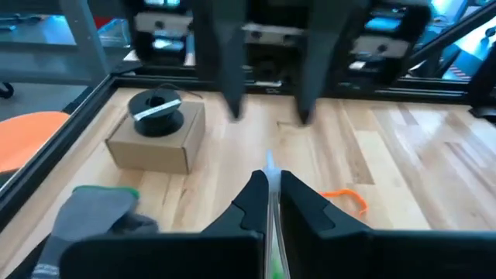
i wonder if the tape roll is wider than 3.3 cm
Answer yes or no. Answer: Yes
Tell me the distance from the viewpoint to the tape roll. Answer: 32.3 cm
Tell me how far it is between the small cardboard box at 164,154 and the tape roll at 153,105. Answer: 6.6 cm
